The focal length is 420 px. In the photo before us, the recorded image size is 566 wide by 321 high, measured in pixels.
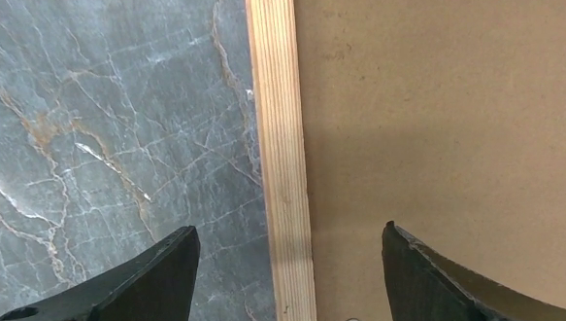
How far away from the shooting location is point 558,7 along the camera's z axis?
0.157 meters

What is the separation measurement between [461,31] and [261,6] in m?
0.075

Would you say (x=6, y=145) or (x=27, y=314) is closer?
(x=27, y=314)

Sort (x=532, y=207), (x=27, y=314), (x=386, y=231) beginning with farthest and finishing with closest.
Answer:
(x=532, y=207)
(x=386, y=231)
(x=27, y=314)

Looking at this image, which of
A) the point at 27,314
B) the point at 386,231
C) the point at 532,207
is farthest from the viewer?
the point at 532,207

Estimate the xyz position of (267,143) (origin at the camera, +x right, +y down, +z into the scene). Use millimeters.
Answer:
(-5, -6, 144)

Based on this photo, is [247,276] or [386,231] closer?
[386,231]

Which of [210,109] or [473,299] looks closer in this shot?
[473,299]

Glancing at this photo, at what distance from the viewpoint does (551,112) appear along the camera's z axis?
0.541 feet

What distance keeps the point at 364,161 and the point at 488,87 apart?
0.056 m

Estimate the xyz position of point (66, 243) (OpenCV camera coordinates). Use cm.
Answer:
(-8.4, 3.2, 16.3)

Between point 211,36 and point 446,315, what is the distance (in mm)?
119

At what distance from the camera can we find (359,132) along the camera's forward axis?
15.7 cm

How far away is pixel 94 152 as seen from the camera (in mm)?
158

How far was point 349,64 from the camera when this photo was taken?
15.2 centimetres

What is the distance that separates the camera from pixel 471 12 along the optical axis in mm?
154

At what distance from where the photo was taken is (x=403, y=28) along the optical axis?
15.2 cm

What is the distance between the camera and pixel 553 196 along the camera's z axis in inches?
6.77

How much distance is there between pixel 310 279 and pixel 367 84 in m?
0.075

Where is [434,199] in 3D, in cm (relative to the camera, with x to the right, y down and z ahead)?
(6.1, 1.6, 16.6)

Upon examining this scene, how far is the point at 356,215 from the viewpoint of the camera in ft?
0.535

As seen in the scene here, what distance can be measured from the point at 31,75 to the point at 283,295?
119mm

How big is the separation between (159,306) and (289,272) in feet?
0.198
